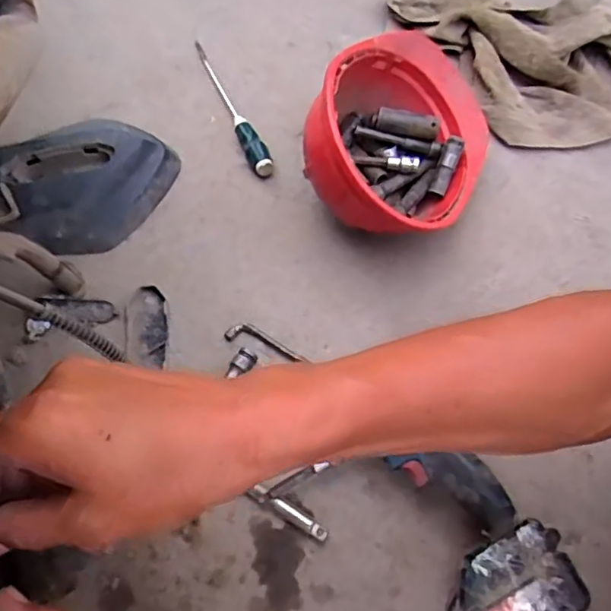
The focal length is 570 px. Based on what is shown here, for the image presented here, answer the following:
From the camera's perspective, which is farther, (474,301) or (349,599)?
(474,301)

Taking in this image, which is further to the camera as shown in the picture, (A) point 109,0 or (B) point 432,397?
(A) point 109,0

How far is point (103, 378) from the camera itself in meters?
0.273

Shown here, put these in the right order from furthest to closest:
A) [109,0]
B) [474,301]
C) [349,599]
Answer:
[109,0] > [474,301] > [349,599]

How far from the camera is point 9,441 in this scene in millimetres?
253

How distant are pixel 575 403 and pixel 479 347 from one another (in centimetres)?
6.3

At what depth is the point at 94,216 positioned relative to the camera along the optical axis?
721 millimetres

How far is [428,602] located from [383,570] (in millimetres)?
51

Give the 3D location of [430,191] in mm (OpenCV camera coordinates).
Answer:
(158, -144, 705)

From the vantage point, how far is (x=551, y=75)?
2.634 ft

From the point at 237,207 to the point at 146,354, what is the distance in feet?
0.736

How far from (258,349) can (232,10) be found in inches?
23.58

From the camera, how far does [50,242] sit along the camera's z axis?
70.9 cm

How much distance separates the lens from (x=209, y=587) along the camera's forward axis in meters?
0.567

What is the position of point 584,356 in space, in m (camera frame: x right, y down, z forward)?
(0.149, 0.027, 0.296)

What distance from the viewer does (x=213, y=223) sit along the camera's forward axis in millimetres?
742

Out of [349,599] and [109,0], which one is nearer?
[349,599]

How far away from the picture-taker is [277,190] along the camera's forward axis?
76.7cm

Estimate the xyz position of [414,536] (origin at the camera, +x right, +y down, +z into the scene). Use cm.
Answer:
(10.9, 22.7, 57.3)

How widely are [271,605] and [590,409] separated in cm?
38.0

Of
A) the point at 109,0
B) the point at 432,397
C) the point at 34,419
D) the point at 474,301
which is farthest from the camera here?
the point at 109,0

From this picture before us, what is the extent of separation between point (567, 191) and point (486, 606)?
536 millimetres

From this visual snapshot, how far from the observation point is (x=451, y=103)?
2.383 feet
